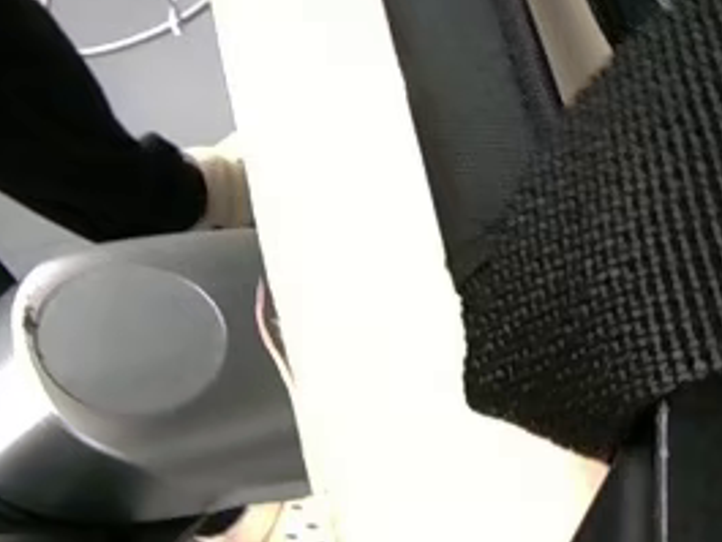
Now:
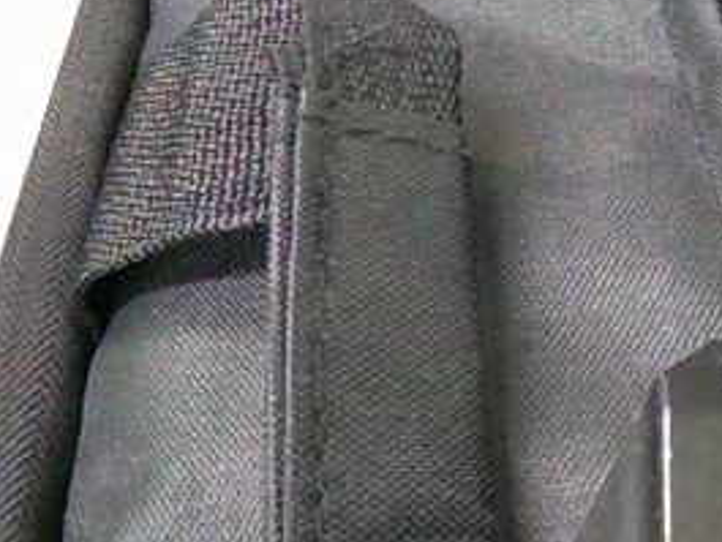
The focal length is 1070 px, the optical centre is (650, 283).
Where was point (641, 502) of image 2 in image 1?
on the gripper
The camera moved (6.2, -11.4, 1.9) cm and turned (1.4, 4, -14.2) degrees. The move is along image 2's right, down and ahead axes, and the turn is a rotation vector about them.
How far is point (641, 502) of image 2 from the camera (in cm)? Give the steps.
Same point in image 1: it moves with the camera, so can't triangulate
Depth by eye ~ 6.9 cm
